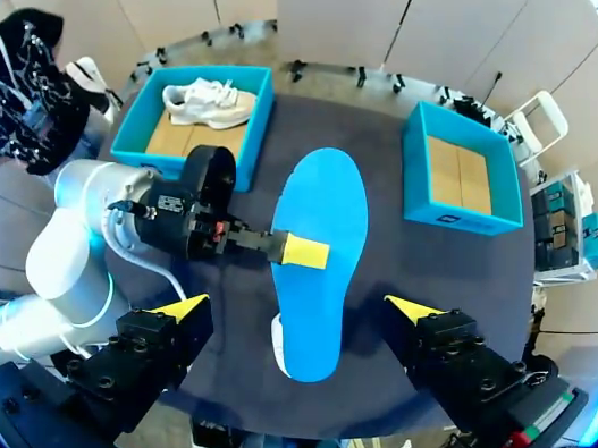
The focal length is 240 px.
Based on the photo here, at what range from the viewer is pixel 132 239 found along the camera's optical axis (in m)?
0.210

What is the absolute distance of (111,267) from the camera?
0.527 meters

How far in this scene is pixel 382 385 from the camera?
0.495 metres

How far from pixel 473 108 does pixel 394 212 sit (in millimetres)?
1835

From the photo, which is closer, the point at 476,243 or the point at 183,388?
the point at 183,388

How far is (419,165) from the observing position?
51.8 cm

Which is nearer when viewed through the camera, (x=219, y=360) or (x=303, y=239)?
(x=303, y=239)

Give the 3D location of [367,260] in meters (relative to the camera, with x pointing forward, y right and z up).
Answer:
(0.565, 0.166, -0.090)

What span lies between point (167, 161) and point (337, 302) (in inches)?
18.46

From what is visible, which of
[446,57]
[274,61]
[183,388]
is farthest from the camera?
[274,61]

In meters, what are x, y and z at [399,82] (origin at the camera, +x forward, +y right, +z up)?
(1.580, 0.832, 1.150)

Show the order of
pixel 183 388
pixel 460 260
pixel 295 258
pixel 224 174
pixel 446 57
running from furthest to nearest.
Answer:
pixel 446 57, pixel 460 260, pixel 183 388, pixel 224 174, pixel 295 258

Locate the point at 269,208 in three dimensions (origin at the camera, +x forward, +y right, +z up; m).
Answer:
(0.582, -0.072, 0.039)

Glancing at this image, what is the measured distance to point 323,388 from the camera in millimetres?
492

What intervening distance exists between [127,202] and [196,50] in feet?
7.824

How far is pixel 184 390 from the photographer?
1.535 ft

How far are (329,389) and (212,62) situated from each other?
2.301 m

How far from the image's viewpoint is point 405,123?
0.619 metres

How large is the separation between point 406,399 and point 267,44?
8.213ft

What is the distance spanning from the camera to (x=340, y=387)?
0.493 meters

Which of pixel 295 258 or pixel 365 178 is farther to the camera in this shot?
pixel 365 178

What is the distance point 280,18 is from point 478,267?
1676 millimetres

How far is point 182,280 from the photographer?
0.534 m
